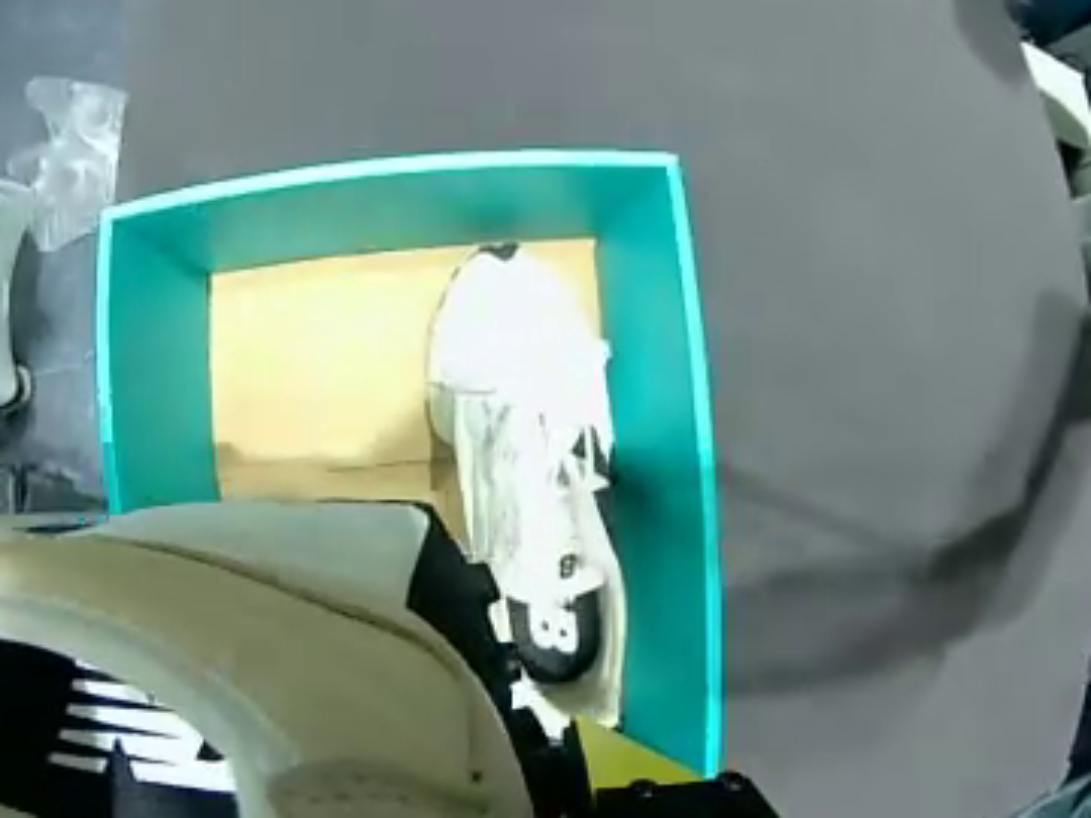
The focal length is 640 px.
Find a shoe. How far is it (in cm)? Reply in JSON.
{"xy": [519, 401], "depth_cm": 34.0}
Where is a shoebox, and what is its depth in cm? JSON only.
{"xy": [271, 301], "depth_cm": 38.8}
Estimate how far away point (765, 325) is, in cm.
45.9
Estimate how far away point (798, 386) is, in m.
0.468
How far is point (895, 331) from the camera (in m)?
0.483
